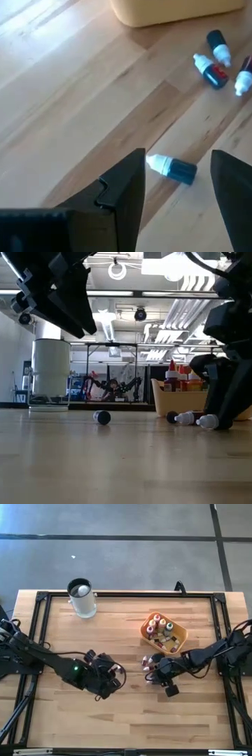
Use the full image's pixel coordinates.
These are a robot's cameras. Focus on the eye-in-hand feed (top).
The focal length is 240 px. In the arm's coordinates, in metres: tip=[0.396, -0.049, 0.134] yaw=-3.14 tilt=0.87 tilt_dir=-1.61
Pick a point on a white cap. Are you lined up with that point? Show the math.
White cap: pixel (158, 163)
Going straight down, the gripper lands at: (164, 209)
Error right in the picture: about -0.007 m
Error up in the picture: about 0.038 m
Picture right, in the arm's axes = (cos(yaw), sin(yaw)) = (cos(-3.14), sin(-3.14)) = (-1.000, -0.002)
Picture up, in the arm's axes = (-sin(yaw), cos(yaw)) = (0.002, -1.000)
Move = error right * picture right + error up * picture up = -0.007 * (-1.000, -0.002) + 0.038 * (0.002, -1.000) = (0.007, -0.038) m
Target = tip + move = (0.396, -0.049) + (0.007, -0.038) = (0.403, -0.087) m
Length of the move = sqrt(0.007^2 + (-0.038)^2) = 0.039 m
Lined up (within 0.02 m)? 0.039 >= 0.02, so no
